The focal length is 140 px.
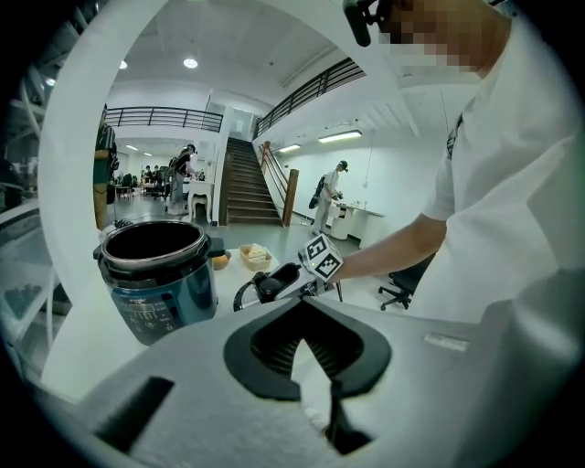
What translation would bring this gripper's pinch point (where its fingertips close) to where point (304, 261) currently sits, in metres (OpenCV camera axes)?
(0.016, 0.022, 0.235)

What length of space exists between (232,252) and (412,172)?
10.083 feet

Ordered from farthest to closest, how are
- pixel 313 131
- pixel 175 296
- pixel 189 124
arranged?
pixel 189 124, pixel 313 131, pixel 175 296

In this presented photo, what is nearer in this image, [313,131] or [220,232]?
[220,232]

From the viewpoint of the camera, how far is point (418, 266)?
1462mm

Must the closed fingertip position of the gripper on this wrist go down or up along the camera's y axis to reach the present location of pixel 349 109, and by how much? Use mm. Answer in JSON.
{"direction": "up", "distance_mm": 2334}

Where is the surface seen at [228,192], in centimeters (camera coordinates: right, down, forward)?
(-119.8, -71.3, 227.4)

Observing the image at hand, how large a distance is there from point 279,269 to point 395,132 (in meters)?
3.456

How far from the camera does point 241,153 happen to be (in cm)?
432.7

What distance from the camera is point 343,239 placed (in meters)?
2.980

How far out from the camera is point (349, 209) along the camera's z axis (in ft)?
9.162

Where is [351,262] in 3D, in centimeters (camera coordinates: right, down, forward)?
(15.5, 8.5, 36.2)

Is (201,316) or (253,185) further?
(253,185)

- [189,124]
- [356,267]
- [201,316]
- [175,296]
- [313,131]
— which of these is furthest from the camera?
[189,124]

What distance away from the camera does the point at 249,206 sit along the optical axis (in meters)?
3.144

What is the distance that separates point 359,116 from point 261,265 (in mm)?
3200

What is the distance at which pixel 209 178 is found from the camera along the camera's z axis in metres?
2.317

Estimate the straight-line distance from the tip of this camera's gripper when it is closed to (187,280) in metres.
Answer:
0.212

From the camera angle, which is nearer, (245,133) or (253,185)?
(253,185)

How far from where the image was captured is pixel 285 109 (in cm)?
332.0

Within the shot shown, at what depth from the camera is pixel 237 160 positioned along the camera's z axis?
155.21 inches

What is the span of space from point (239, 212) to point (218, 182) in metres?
0.863

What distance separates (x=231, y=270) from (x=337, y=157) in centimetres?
375.3

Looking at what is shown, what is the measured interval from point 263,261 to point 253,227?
2.239 m

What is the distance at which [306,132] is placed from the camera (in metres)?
3.375

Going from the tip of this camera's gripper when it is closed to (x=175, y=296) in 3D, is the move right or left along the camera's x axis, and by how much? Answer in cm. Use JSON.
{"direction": "left", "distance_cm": 20.3}

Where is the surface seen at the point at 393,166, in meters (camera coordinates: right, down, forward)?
(1.956, -1.307, 2.262)
